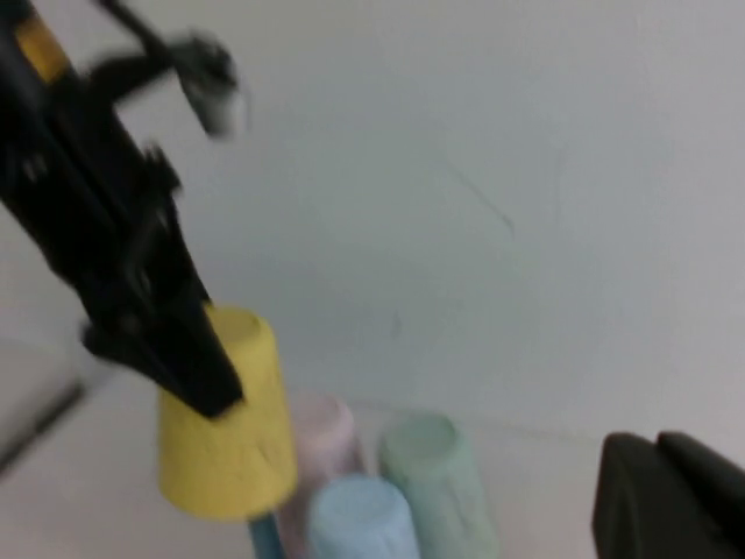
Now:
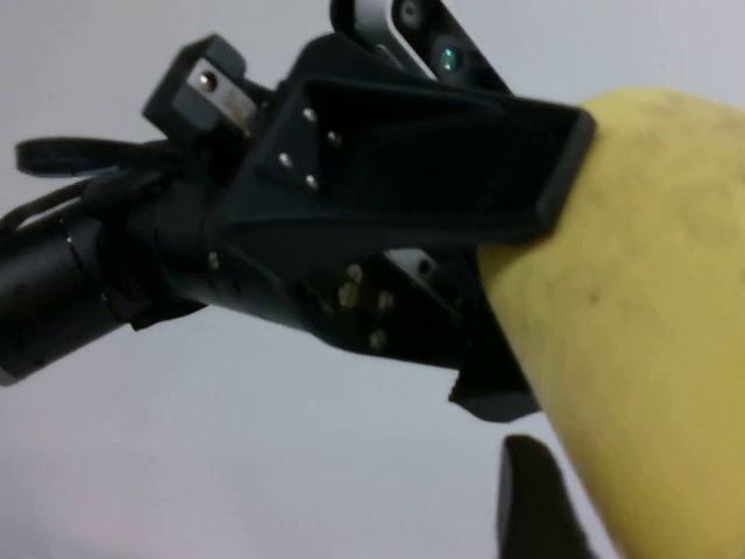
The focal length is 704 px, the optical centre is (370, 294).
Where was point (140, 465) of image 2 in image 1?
out of view
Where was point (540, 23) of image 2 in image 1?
out of view
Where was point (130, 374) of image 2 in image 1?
out of view
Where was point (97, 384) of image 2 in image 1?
out of view
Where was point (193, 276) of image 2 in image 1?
moved
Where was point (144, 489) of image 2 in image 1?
out of view
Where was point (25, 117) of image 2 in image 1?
out of view
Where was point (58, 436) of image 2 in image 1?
out of view
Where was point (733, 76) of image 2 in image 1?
out of view
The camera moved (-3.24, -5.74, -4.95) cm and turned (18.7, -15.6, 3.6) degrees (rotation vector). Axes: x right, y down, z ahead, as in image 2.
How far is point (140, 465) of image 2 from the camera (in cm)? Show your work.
Match in image 1: out of view, so can't triangulate
Estimated depth ≈ 70.6 cm
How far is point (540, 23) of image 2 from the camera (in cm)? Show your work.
Match in image 1: out of view, so can't triangulate
Estimated depth ≈ 55.5 cm
